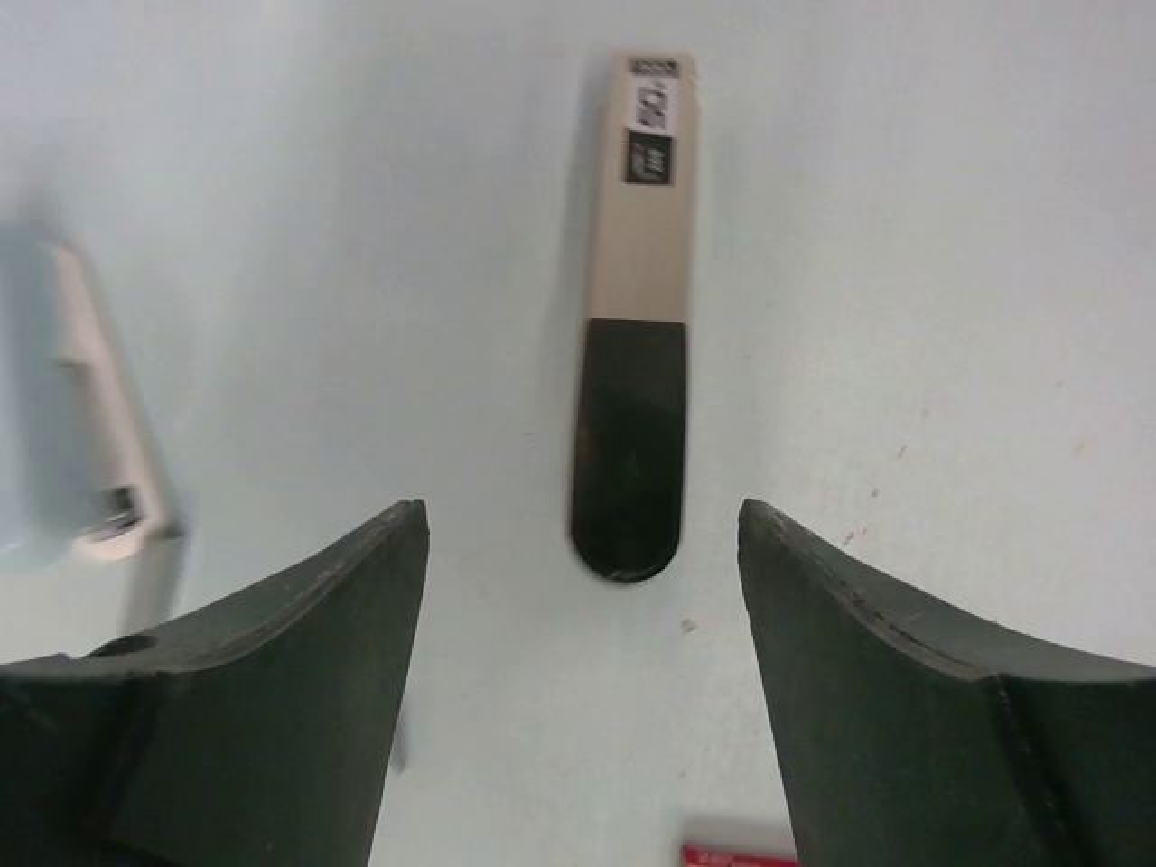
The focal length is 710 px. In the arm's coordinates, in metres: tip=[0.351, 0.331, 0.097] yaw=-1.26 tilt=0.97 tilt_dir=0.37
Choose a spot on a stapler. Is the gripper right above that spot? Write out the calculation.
Stapler: pixel (636, 307)
Where the gripper would land: (587, 514)
Error right in the picture ≈ 0.012 m
Error up in the picture ≈ 0.050 m
Picture right, in the arm's axes = (cos(yaw), sin(yaw)) = (cos(-1.26), sin(-1.26)) = (0.306, -0.952)
Picture up, in the arm's axes = (-sin(yaw), cos(yaw)) = (0.952, 0.306)
Move = error right × picture right + error up × picture up = 0.012 × (0.306, -0.952) + 0.050 × (0.952, 0.306) = (0.051, 0.004) m
Target = tip + move = (0.351, 0.331) + (0.051, 0.004) = (0.402, 0.335) m
Distance to move = √(0.051² + 0.004²) = 0.051 m
Lined up (within 0.02 m)? 0.051 ≥ 0.02, so no
